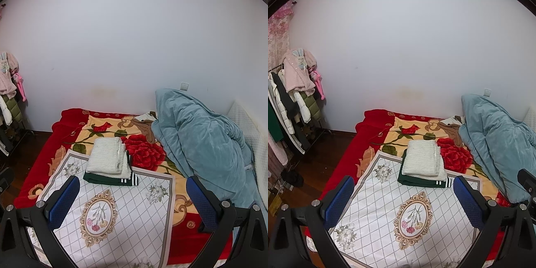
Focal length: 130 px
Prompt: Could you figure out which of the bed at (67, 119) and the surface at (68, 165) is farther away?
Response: the bed at (67, 119)

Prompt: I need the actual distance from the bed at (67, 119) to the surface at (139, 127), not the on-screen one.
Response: 2.9 feet

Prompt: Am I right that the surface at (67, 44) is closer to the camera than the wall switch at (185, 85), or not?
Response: yes

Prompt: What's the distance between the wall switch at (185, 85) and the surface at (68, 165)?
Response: 4.5 feet

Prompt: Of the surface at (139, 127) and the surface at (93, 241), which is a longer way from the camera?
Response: the surface at (139, 127)

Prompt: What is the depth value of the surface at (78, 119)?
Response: 4.5 feet

